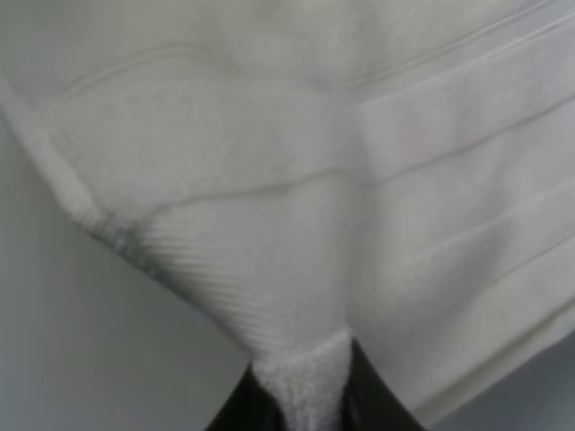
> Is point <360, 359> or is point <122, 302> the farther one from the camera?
Point <122, 302>
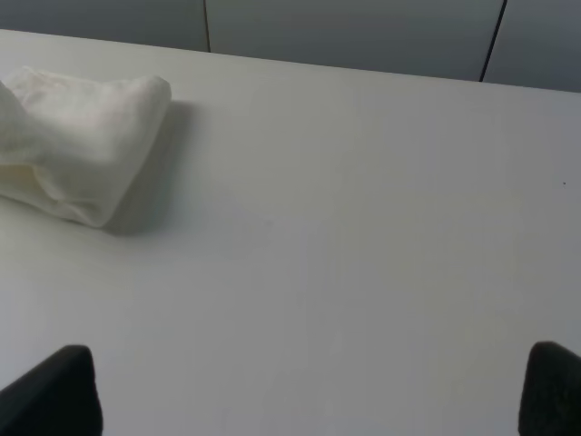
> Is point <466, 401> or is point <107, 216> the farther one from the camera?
Point <107, 216>
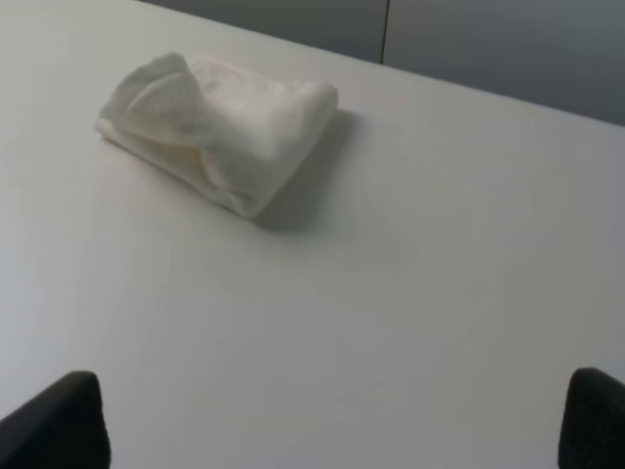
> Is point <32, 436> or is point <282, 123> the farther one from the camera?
Point <282, 123>
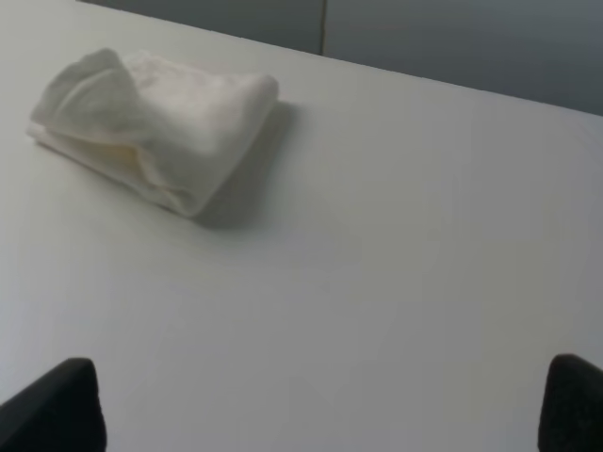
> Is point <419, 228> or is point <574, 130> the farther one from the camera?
Point <574, 130>
